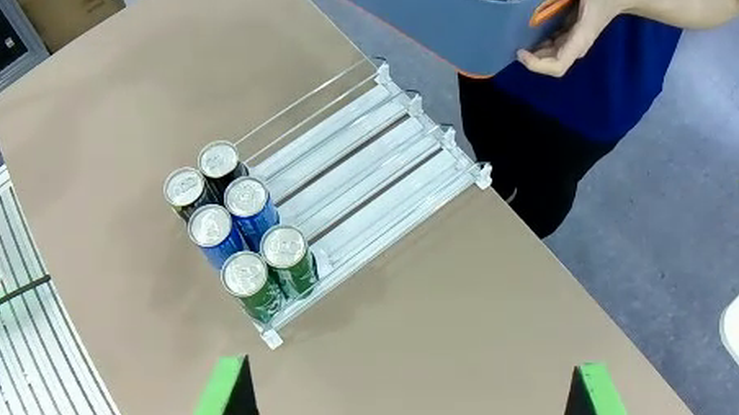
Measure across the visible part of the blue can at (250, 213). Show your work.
Physical span ≈ 4.5 cm
Edges: (236, 222), (270, 202)
Apparent span = √((270 − 236)² + (222 − 202)²) = 39 px
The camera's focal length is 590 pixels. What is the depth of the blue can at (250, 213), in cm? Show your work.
Distance from the camera = focal length × physical span ÷ apparent span = 590 × 4.5 ÷ 39 = 68.1 cm
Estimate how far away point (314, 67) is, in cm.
91.1
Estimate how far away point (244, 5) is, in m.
0.968
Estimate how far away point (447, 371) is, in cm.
72.0
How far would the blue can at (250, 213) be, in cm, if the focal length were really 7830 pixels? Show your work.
Distance from the camera = focal length × physical span ÷ apparent span = 7830 × 4.5 ÷ 39 = 903.5 cm
